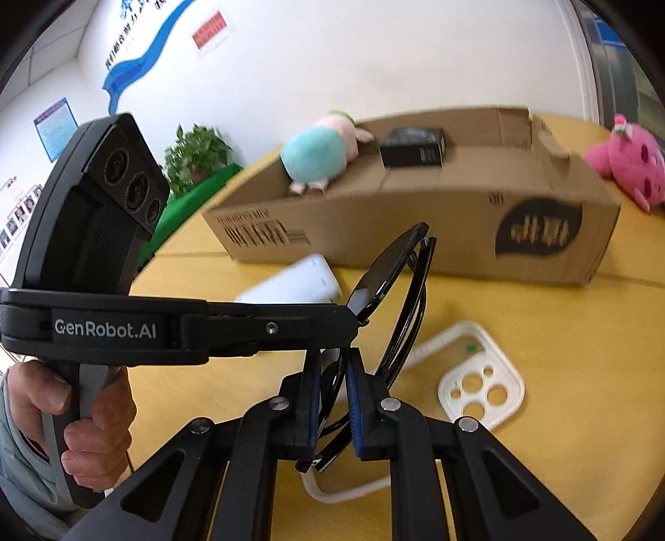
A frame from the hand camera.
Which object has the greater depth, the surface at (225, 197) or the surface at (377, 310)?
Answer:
The surface at (225, 197).
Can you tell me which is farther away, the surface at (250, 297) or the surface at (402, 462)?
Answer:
The surface at (250, 297).
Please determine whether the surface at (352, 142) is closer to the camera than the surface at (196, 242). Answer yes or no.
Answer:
Yes.
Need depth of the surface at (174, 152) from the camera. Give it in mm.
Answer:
1070mm.
